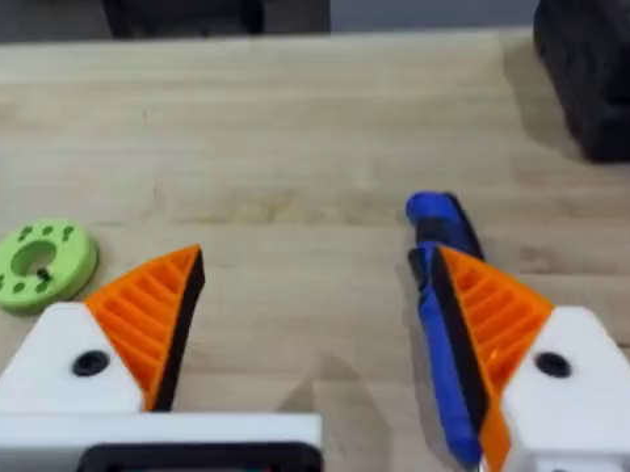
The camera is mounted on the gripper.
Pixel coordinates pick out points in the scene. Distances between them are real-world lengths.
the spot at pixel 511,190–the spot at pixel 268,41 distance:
370 millimeters
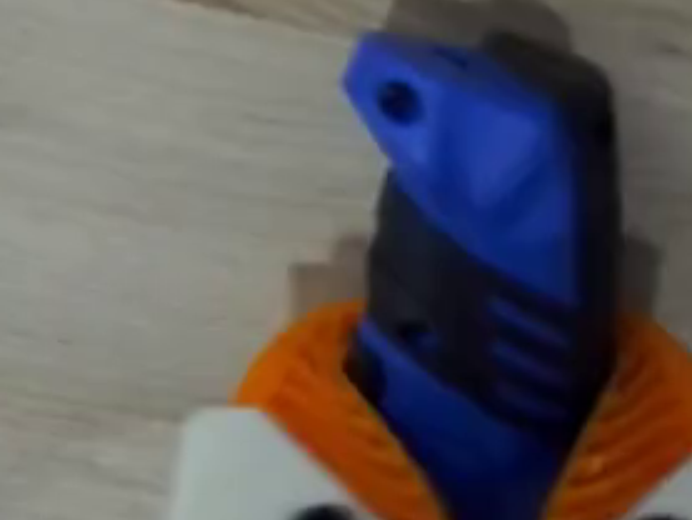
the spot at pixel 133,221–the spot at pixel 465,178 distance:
76 millimeters
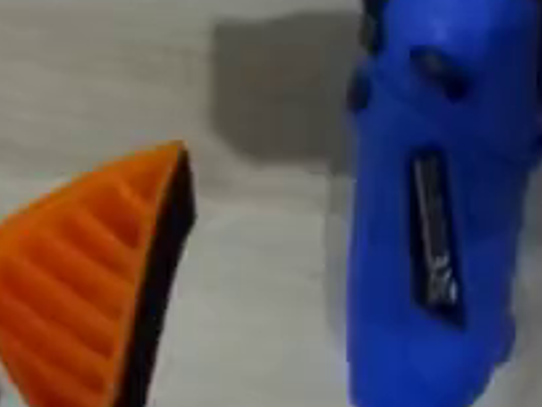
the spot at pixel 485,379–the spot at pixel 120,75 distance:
138 millimeters
